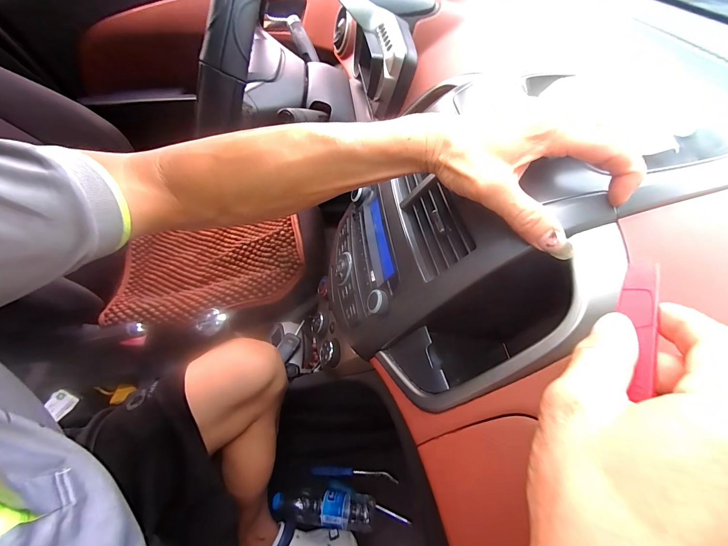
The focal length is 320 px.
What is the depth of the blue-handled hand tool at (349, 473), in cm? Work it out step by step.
Edge pixels: (311, 471), (397, 479)
Actual size across the line of sight ≈ 19.5 cm
Size in pixels = √((397 - 311)² + (479 - 471)²) = 86 px
Distance = focal length × actual size / size in pixels = 320 × 19.5 / 86 = 72.6 cm
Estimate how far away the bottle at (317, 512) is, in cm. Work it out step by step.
Edge pixels: (271, 502), (372, 512)
Actual size across the line of sight ≈ 21.2 cm
Size in pixels = √((372 - 271)² + (512 - 502)²) = 101 px
Distance = focal length × actual size / size in pixels = 320 × 21.2 / 101 = 67.2 cm
